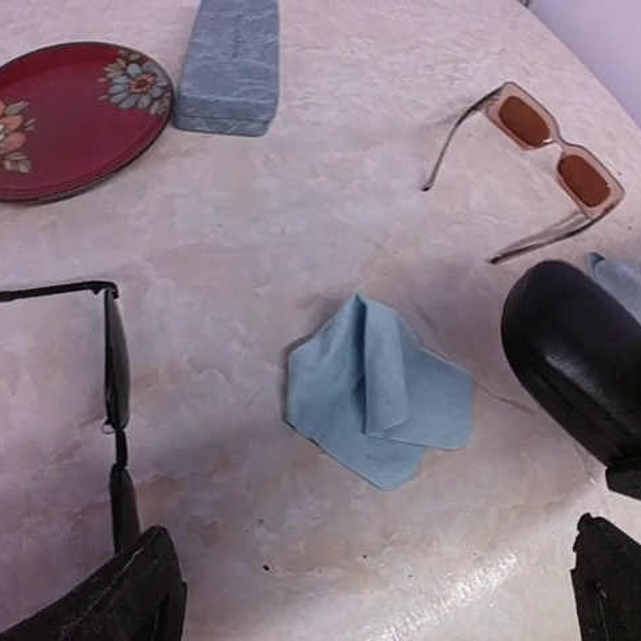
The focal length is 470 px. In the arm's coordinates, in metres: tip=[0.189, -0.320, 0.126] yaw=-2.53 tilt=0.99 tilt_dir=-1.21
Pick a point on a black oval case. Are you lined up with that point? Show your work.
Black oval case: at (590, 361)
Spot straight below the gripper: (285, 554)
Offset right in the image ≈ 0.096 m
Offset up in the image ≈ 0.065 m
Image right, in the arm's axes = (cos(yaw), sin(yaw)) = (cos(-2.53), sin(-2.53)) = (-0.819, -0.574)
Image up, in the arm's axes = (-sin(yaw), cos(yaw)) = (0.574, -0.819)
Move = offset right × image right + offset up × image up = 0.096 × (-0.819, -0.574) + 0.065 × (0.574, -0.819) = (-0.041, -0.108) m
New position = tip + move = (0.189, -0.320) + (-0.041, -0.108) = (0.148, -0.428) m
Length of the move = √((-0.041)² + (-0.108)²) = 0.116 m
Lined up (within 0.02 m)? 0.116 ≥ 0.02, so no
